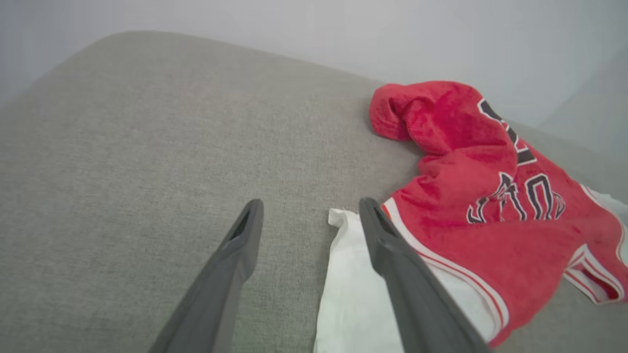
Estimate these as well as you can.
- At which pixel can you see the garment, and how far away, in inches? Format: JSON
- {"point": [490, 196], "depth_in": 8.5}
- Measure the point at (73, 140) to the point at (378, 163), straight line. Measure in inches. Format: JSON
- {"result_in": 11.2}
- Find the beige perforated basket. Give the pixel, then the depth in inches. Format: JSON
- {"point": null, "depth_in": null}
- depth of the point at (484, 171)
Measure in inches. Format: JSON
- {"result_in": 8.4}
